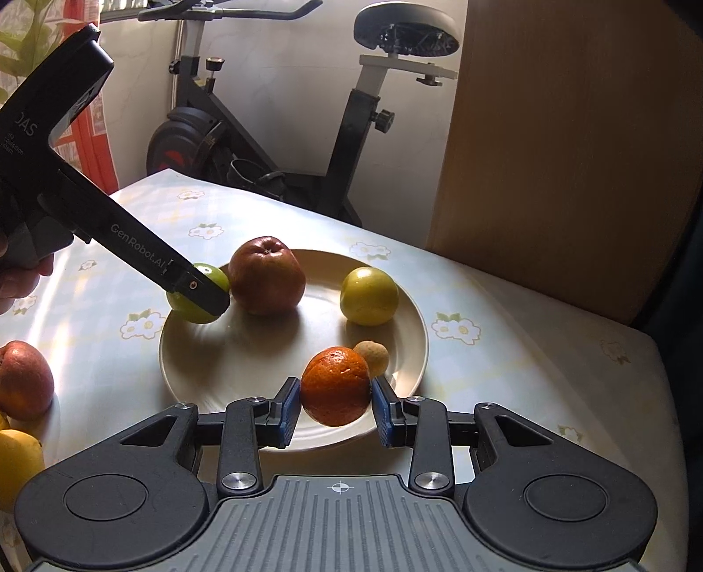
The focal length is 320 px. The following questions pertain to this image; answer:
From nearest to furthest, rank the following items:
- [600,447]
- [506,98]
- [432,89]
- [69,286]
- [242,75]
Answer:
1. [600,447]
2. [506,98]
3. [69,286]
4. [432,89]
5. [242,75]

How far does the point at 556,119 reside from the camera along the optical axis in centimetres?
23.5

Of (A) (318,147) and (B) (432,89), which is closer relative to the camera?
(B) (432,89)

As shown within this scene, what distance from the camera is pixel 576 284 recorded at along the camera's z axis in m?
0.325

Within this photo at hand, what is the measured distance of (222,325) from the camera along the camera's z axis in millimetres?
258

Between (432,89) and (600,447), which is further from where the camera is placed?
(432,89)

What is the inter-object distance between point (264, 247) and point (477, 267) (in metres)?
0.270

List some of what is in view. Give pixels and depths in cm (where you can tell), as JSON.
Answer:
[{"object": "wooden panel", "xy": [571, 154], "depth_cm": 24.7}, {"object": "yellow fruit", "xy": [17, 462]}, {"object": "orange mandarin", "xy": [336, 385], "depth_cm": 12.5}, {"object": "exercise bike", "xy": [351, 132], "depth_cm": 65.6}, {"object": "red apple", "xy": [24, 380]}]

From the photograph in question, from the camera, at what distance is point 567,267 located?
1.049 ft

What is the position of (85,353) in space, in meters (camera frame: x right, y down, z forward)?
(-0.222, 0.040, 0.227)

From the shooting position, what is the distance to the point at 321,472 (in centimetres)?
18.0

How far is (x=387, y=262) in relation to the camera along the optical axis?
1.135 feet

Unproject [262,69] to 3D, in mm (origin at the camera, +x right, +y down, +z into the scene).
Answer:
(-257, -825, 902)

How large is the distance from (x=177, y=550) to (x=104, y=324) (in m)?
0.290

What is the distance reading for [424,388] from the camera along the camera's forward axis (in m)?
0.230

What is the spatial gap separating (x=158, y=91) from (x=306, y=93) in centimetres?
65.1

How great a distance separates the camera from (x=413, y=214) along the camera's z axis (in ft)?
3.298

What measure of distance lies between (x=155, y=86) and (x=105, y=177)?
58.7cm
